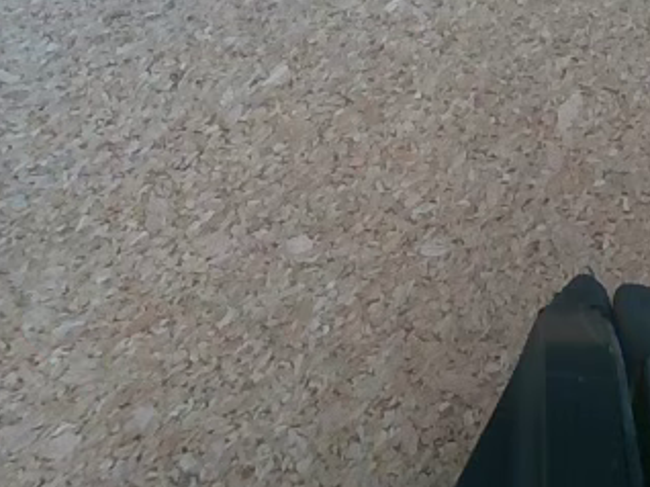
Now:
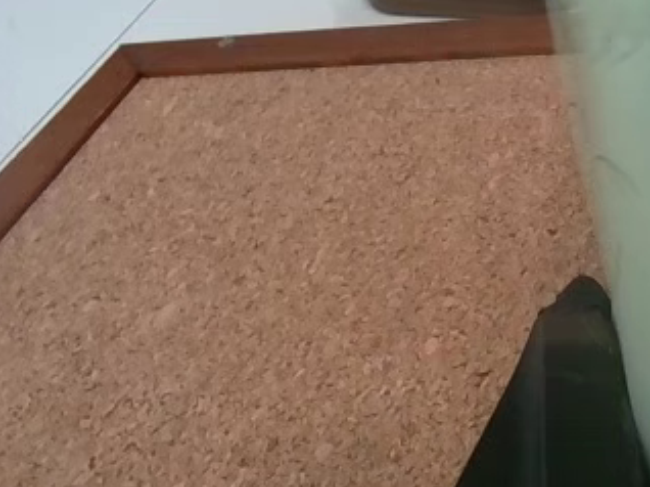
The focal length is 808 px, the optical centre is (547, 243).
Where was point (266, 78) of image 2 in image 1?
out of view
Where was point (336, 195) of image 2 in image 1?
out of view
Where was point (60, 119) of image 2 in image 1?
out of view
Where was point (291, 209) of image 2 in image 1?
out of view
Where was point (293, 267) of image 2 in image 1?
out of view
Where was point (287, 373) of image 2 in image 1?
out of view
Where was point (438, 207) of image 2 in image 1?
out of view
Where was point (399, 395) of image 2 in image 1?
out of view
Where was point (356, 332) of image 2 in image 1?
out of view
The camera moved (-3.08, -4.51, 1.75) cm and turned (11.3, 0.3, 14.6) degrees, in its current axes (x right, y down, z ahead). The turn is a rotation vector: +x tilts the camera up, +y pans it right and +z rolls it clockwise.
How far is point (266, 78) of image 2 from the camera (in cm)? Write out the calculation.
In image 1: out of view, so can't triangulate
Depth: about 23.9 cm
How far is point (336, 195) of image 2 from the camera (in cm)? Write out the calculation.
In image 1: out of view, so can't triangulate
Depth: about 19.3 cm
